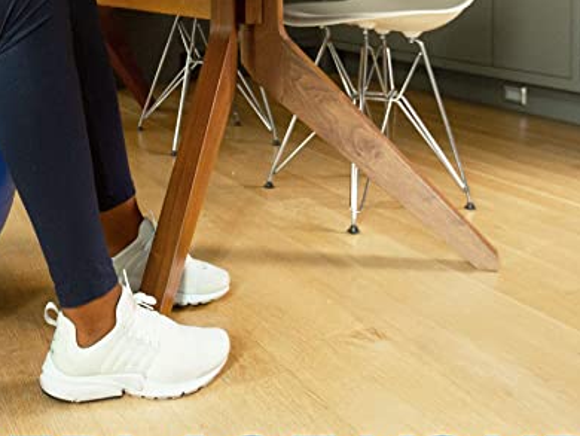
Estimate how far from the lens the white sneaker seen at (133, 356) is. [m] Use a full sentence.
The z-distance from the camera to the white sneaker seen at (133, 356) is 2.508 m.
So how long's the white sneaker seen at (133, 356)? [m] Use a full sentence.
The actual length of the white sneaker seen at (133, 356) is close to 0.267 m.
